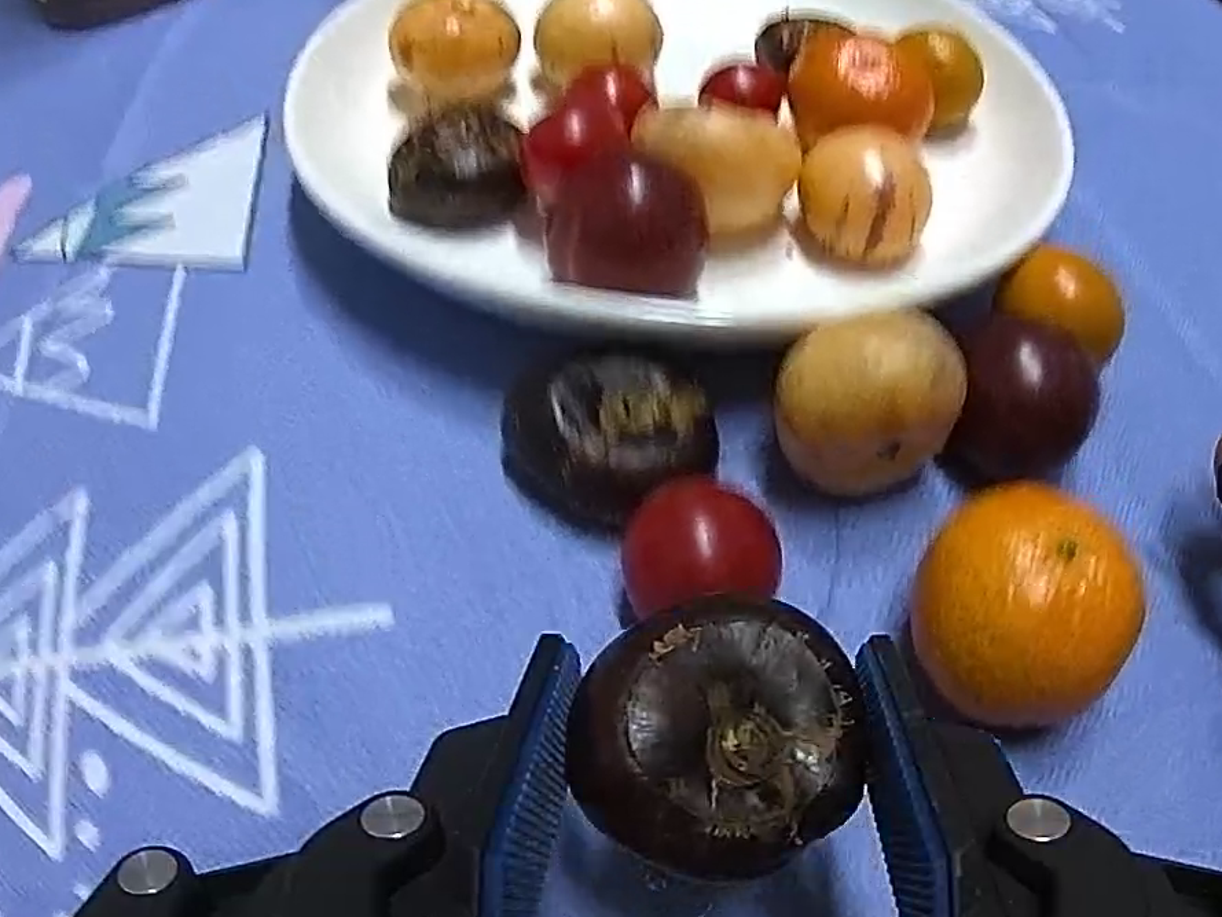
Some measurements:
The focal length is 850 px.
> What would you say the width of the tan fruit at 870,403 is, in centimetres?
4.1 centimetres
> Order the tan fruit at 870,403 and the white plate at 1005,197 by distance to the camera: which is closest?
the tan fruit
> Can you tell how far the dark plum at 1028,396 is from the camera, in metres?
0.180 metres
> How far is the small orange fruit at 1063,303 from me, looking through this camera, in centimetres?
20.1 centimetres
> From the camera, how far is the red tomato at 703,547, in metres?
0.154 metres
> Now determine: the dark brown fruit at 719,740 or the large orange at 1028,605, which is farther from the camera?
the large orange
